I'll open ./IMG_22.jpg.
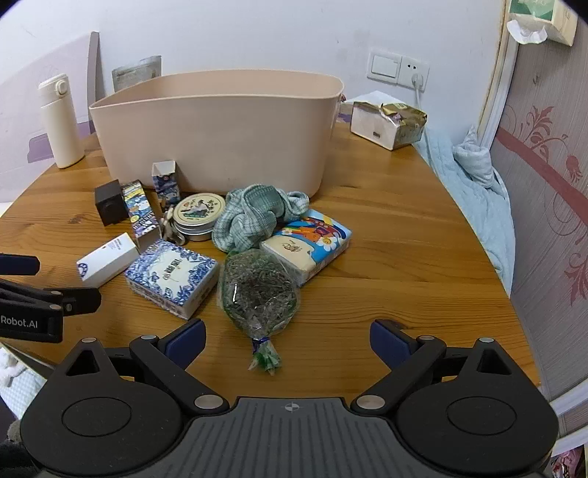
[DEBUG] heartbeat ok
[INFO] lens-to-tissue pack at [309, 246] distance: 21 cm
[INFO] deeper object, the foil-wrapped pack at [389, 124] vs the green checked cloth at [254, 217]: the foil-wrapped pack
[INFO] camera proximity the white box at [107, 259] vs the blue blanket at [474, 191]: the white box
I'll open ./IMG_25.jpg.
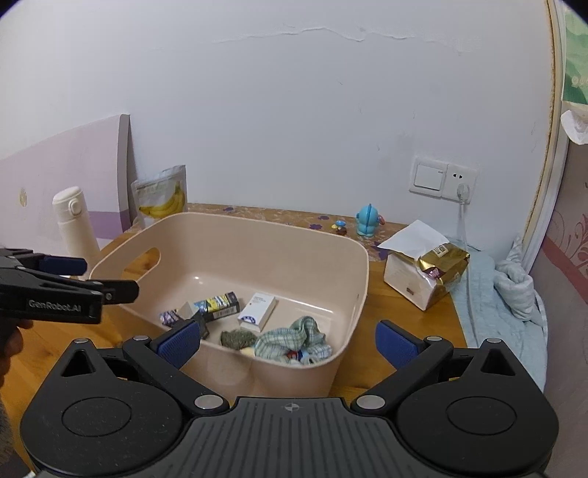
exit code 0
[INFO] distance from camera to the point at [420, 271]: 38 cm
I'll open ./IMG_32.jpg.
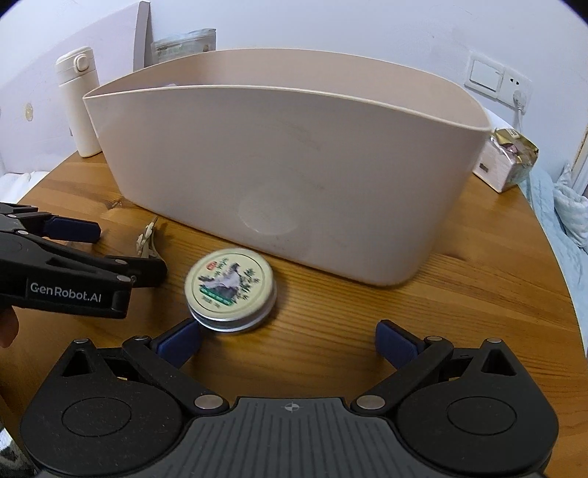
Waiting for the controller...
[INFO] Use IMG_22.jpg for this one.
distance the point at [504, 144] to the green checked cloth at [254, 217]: 80 cm
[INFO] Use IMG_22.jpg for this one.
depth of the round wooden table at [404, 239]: 26 cm
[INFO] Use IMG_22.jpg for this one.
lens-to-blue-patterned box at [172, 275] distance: 18 cm
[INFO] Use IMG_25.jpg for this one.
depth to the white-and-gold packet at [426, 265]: 38 cm
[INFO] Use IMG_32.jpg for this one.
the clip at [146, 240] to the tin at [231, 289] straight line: 10 cm
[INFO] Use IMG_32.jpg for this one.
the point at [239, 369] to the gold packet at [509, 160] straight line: 36 cm
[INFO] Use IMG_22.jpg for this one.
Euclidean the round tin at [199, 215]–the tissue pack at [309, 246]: 10 cm
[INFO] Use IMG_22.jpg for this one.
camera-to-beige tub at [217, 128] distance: 22 cm
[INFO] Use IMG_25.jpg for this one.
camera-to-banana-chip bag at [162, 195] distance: 51 cm
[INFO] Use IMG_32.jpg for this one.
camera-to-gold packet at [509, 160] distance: 25 cm
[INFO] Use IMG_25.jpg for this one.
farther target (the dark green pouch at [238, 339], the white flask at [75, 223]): the white flask
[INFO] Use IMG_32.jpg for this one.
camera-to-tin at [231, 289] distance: 15 cm
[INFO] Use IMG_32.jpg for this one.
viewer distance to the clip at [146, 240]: 19 cm
